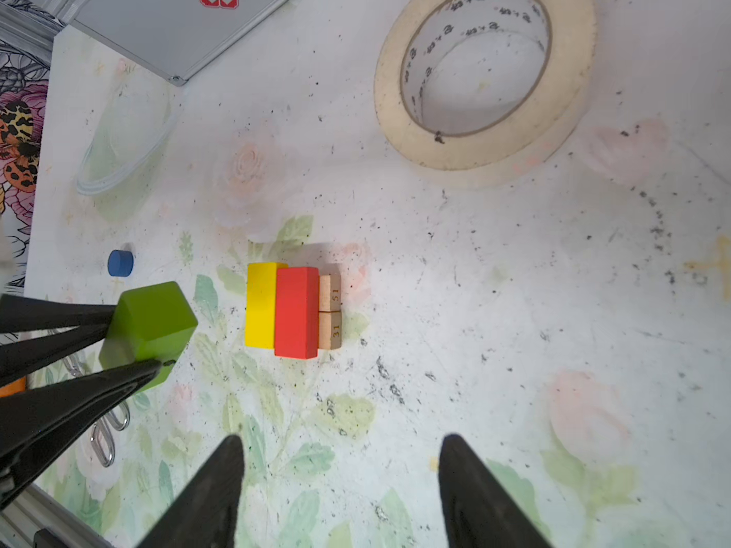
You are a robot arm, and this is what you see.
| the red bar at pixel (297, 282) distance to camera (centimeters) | 24.8 |
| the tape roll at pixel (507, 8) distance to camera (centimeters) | 19.9 |
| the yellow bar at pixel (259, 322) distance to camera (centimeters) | 26.2 |
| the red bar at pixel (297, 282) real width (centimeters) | 3.2 |
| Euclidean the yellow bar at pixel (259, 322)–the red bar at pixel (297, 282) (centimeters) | 4.5 |
